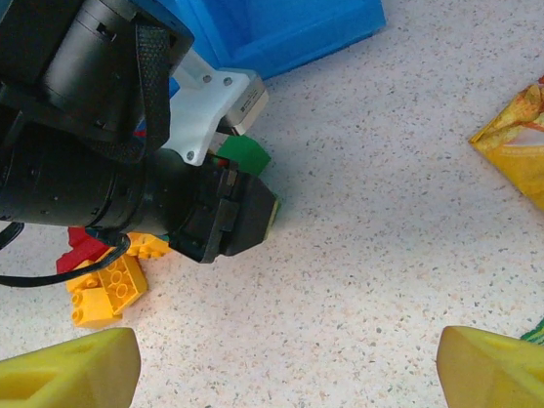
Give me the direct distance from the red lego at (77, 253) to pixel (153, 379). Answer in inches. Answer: 5.8 in
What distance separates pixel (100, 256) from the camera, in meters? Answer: Roughly 0.380 m.
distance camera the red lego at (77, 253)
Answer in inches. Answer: The depth is 15.1 in.
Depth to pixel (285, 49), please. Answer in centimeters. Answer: Estimated at 35.3 cm.
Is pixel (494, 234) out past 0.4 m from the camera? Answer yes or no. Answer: no
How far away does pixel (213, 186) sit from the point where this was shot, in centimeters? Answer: Roughly 24.0 cm.
